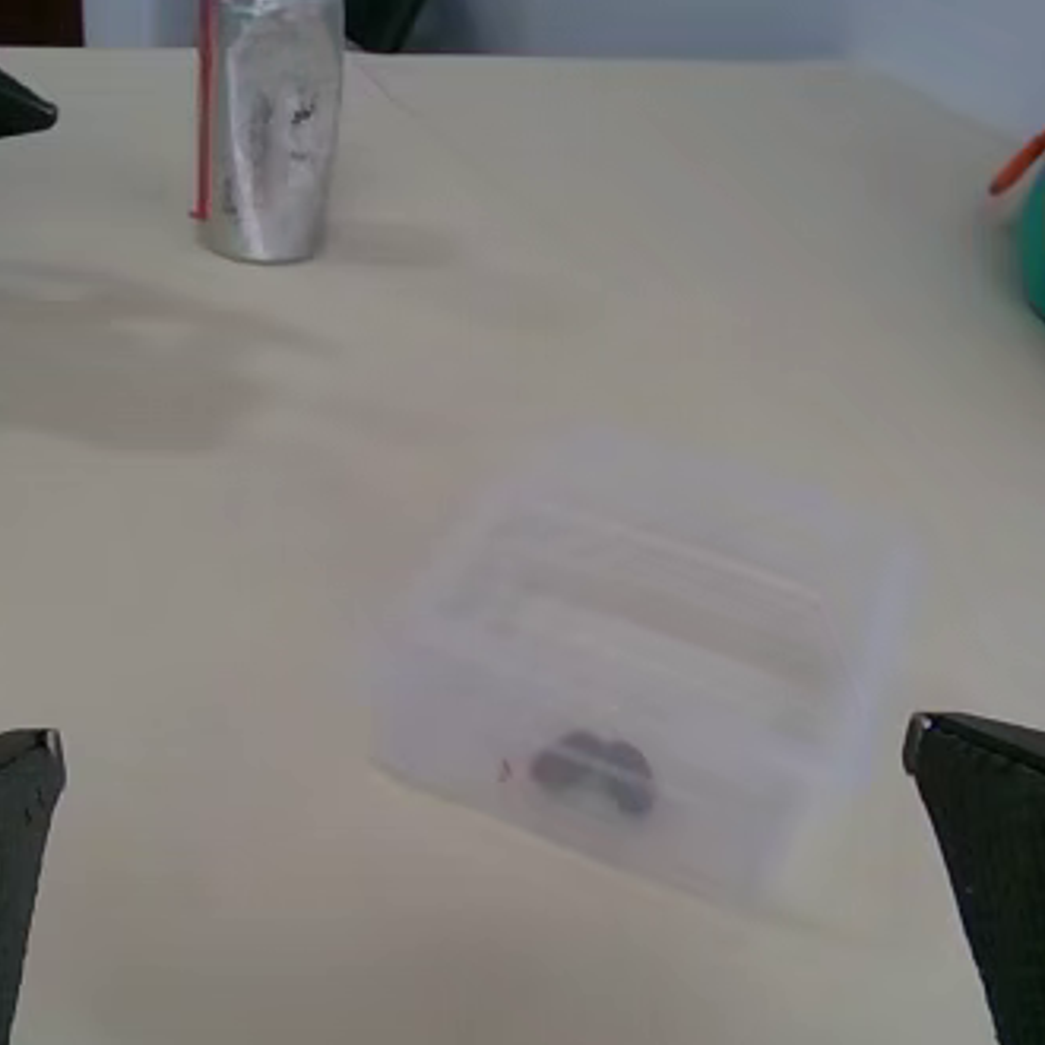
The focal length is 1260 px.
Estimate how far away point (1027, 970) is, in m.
0.085
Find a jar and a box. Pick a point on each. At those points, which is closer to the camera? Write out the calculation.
Jar: at (264, 99), depth ≈ 44.7 cm
Box: at (644, 650), depth ≈ 32.3 cm
Compare the depths: 32.3 < 44.7
Answer: box
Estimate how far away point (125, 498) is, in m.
0.349
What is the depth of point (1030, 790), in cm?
8.6
